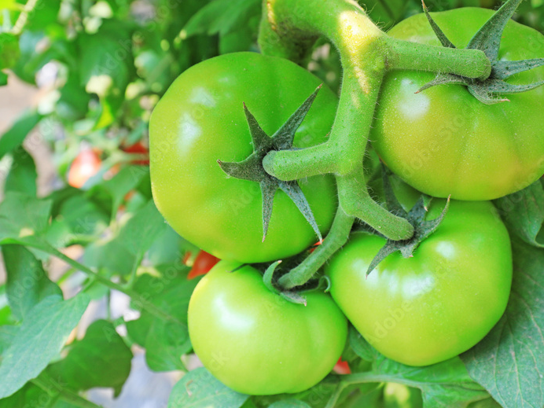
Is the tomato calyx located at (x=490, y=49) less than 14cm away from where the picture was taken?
No
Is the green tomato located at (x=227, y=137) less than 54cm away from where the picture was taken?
Yes
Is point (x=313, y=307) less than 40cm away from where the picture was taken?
Yes
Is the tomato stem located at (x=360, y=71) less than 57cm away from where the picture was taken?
Yes
